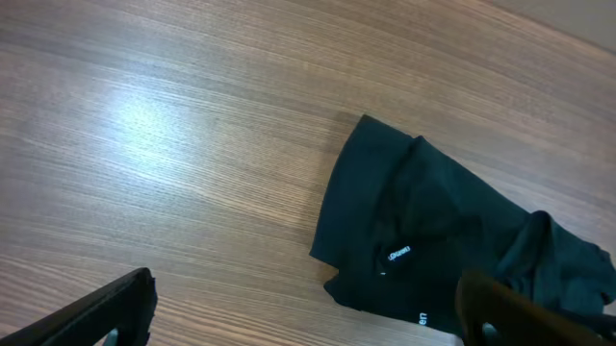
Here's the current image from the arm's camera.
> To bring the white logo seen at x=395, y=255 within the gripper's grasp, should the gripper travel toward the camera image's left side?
No.
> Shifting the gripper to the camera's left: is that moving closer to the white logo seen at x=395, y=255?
No.
